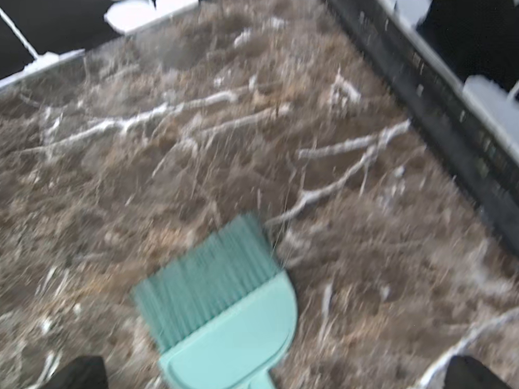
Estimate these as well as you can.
Check whether the end effector's approach axis comes within 2 inches of the teal brush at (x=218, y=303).
Options: No | Yes
No
How far does the TCP still need to travel forward to reach the level of the teal brush?
Options: 6.2 inches | 3.6 inches
6.2 inches
